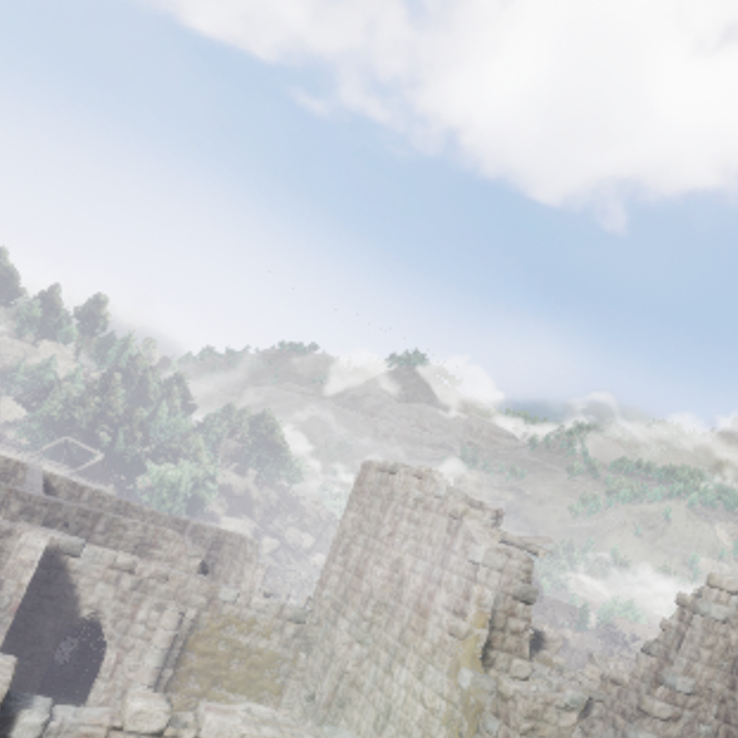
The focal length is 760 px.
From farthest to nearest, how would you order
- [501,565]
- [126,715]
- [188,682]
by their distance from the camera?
1. [188,682]
2. [501,565]
3. [126,715]

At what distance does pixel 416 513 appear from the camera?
77.0ft

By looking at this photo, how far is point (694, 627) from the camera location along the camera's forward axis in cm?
2156

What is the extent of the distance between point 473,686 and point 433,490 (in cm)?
743

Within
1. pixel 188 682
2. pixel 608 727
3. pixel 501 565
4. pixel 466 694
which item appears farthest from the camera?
pixel 188 682

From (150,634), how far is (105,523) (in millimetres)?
5493

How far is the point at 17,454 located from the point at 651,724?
76.5 meters

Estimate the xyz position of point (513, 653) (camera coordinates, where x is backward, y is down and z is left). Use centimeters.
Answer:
(-1910, 768, -389)

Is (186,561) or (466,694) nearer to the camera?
(466,694)

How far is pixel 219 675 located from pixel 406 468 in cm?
963

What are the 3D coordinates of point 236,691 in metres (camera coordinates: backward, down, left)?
(-26.59, 11.48, 4.45)

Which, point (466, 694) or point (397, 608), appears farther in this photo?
point (397, 608)

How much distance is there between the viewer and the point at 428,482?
78.5 feet

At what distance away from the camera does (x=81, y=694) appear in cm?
2906

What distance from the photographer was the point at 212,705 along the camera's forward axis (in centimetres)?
1315

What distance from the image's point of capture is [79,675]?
29.1m

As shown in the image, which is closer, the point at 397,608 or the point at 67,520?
the point at 397,608

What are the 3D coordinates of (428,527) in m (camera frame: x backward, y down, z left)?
(-22.53, 4.96, -1.91)

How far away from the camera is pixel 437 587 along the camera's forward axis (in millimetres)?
20395

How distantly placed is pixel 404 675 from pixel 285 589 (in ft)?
141

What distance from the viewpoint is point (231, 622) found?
87.7 ft

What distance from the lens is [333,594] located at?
2762 centimetres

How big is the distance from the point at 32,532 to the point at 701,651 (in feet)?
68.1
